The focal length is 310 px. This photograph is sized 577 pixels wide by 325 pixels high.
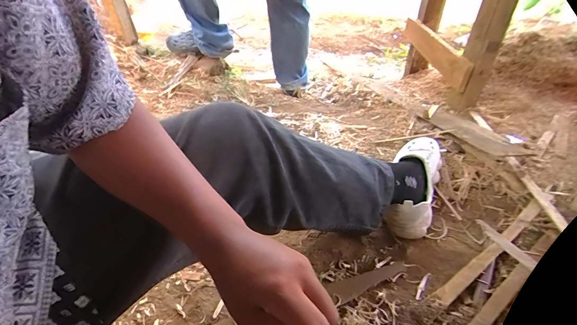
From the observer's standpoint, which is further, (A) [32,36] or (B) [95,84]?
(B) [95,84]

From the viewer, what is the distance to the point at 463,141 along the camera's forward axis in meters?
0.924

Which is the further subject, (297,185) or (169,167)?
(297,185)

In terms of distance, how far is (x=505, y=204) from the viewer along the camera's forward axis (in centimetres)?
73.5

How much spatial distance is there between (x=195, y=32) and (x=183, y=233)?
1380mm

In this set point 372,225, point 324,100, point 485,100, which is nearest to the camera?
point 372,225

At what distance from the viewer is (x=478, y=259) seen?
612 mm

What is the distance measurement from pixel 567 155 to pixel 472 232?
55.2 centimetres

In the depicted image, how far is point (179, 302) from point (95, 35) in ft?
1.492

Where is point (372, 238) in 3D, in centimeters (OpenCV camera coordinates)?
(18.2, 16.5, 67.0)

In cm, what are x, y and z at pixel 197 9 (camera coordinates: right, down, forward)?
(-41.7, -70.1, 142.0)

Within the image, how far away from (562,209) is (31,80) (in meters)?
0.997

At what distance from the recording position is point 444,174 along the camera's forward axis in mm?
837

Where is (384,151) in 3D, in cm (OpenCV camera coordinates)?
(28.2, -3.4, 91.3)

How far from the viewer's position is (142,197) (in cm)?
30.9

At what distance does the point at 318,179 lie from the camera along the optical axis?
505mm

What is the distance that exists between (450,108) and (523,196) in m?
0.577

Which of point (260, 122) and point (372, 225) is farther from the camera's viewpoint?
point (372, 225)

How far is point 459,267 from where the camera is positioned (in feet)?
2.059

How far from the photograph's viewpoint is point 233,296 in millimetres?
277

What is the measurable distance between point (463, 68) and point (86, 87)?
4.252 ft

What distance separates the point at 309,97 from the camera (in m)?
1.792

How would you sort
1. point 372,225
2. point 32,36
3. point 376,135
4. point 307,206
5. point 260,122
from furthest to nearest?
1. point 376,135
2. point 372,225
3. point 307,206
4. point 260,122
5. point 32,36
